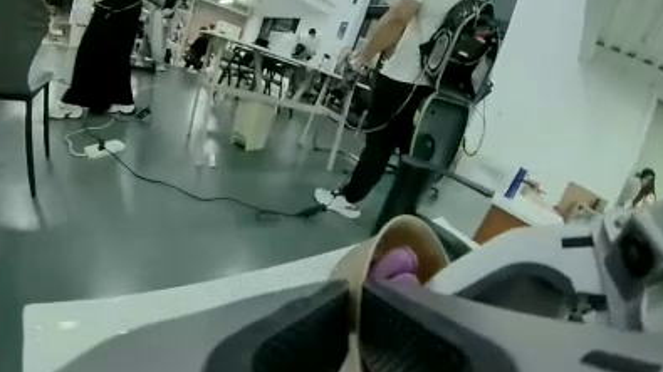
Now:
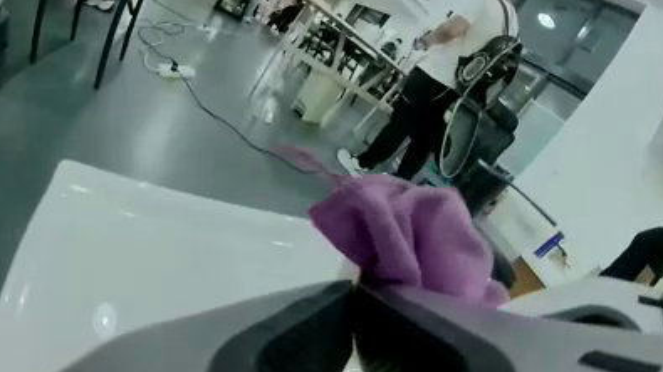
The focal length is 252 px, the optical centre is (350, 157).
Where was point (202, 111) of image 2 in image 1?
[141, 181]
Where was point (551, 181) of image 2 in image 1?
[500, 123]
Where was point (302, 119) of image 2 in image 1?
[246, 150]
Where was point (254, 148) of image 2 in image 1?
[205, 200]
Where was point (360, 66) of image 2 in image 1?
[284, 78]
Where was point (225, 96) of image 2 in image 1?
[162, 156]
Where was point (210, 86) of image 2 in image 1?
[143, 151]
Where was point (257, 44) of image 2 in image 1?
[178, 89]
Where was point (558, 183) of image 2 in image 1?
[506, 122]
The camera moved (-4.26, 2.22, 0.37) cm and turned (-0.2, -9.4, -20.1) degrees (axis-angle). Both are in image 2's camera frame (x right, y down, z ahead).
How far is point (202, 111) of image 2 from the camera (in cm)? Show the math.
In image 1: (141, 181)
Lens distortion: too large to triangulate
Estimated depth ~ 107.9 cm
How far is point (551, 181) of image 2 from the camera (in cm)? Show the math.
In image 1: (500, 123)
Lens distortion: too large to triangulate
Estimated depth ~ 272.7 cm
